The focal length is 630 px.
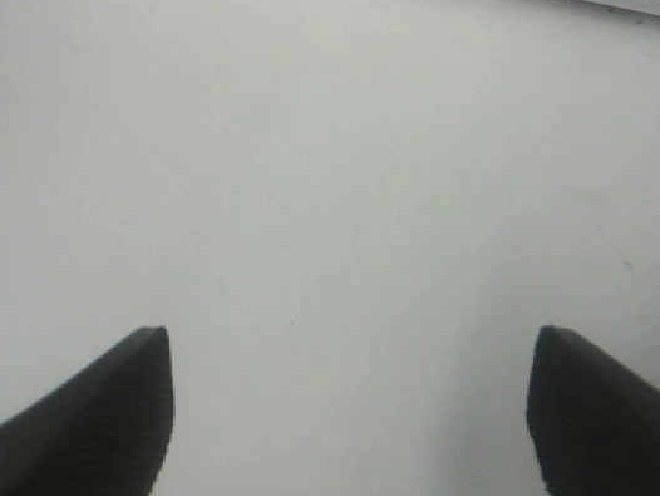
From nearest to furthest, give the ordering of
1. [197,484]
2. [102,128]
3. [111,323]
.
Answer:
[197,484]
[111,323]
[102,128]

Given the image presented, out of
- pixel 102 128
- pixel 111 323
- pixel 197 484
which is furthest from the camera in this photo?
pixel 102 128

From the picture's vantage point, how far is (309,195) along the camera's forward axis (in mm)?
317

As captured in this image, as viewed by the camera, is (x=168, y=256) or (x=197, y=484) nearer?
(x=197, y=484)

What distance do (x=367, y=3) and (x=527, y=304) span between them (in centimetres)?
18.5

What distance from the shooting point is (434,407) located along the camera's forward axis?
27.7 cm

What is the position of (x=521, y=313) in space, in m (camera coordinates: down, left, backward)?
(0.029, -0.085, -0.279)

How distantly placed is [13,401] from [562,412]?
29.4 cm

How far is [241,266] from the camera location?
0.315 meters

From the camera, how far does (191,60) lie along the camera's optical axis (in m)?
0.357

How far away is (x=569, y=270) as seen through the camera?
0.917ft

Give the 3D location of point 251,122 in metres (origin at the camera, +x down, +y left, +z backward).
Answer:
(-0.068, 0.042, -0.336)

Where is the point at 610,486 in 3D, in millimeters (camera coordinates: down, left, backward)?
(34, -40, -92)

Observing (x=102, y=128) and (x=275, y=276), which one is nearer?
(x=275, y=276)

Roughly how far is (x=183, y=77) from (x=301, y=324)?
6.30 inches

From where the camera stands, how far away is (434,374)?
0.281 metres

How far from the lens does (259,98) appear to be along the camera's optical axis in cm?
34.0

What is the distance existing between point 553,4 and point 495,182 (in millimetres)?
103

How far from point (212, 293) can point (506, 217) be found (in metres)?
0.147

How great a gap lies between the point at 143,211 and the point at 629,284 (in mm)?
241

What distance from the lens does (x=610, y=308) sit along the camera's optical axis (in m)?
0.272

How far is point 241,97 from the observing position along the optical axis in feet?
1.123
